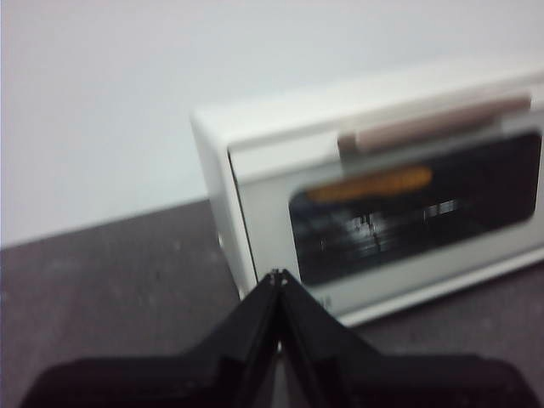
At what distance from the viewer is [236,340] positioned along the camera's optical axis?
3.32 inches

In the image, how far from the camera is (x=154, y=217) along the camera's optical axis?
684mm

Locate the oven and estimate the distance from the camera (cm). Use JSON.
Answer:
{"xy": [256, 170], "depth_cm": 24.9}

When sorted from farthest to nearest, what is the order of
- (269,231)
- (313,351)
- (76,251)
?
(76,251), (269,231), (313,351)

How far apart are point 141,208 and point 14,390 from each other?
0.420 m

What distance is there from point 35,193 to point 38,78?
0.189 m

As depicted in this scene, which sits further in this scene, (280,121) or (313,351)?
(280,121)

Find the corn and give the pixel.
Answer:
(370, 184)

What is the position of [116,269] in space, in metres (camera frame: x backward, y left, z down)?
(-0.525, 0.221, 0.089)

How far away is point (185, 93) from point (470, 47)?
60.1 centimetres

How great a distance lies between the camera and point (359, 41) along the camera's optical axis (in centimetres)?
75.0

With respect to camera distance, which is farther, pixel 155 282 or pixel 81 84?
pixel 81 84

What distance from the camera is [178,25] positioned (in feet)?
2.140

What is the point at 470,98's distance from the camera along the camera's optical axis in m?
0.271

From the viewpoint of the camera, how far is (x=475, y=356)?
57 mm

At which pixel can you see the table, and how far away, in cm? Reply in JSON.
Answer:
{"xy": [111, 281], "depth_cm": 49.7}

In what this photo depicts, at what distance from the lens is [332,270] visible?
0.298 metres

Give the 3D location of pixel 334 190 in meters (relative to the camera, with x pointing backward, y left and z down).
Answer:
(-0.274, -0.040, -0.010)

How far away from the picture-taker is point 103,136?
0.672 m

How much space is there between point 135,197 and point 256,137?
54.6 centimetres
